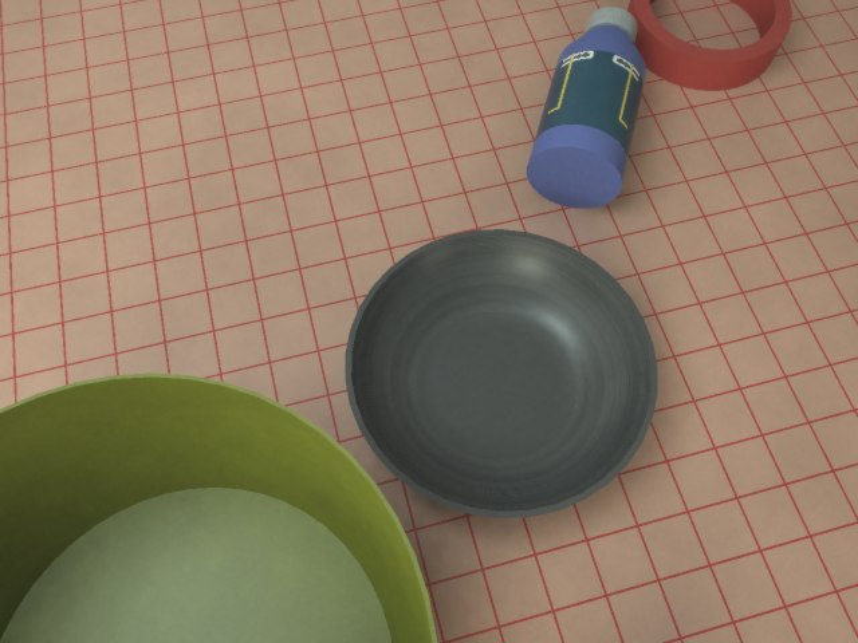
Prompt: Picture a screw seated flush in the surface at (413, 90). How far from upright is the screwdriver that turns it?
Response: 0°

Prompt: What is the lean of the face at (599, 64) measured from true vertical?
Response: 86°

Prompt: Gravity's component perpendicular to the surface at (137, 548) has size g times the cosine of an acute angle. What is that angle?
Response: 0°

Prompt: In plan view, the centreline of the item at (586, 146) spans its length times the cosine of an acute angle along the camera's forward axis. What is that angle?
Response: 16°

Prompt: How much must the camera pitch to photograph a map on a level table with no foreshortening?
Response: 26°

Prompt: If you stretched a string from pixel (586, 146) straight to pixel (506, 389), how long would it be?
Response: 0.128 meters

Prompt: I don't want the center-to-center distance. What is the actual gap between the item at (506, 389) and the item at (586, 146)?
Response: 0.043 meters

